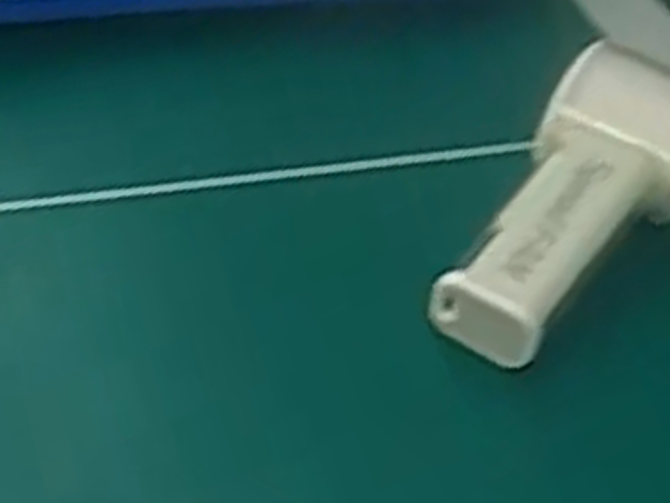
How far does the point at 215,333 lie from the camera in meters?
0.565

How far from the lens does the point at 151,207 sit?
21.16 inches

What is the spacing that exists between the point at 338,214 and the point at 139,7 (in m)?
0.141

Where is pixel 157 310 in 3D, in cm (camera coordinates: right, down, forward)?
(-7.4, 2.4, 55.5)

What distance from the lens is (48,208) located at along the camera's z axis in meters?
0.525

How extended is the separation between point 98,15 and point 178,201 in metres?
0.119

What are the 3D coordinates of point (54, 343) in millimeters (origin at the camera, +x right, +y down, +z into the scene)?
(-116, 38, 549)

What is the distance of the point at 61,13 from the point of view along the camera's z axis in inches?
23.65

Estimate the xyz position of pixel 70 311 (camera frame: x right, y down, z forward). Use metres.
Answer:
(-0.108, 0.025, 0.545)

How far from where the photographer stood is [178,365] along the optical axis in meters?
0.568

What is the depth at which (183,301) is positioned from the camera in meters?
0.556

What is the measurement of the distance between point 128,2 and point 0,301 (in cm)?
15.6

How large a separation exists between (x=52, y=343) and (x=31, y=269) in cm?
3.6

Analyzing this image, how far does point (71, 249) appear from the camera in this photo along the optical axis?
0.533 metres

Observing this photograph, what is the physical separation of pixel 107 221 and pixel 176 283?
0.133 feet

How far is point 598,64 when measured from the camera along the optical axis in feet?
1.794

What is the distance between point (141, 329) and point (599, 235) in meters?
0.187

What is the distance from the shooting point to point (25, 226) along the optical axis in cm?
52.3
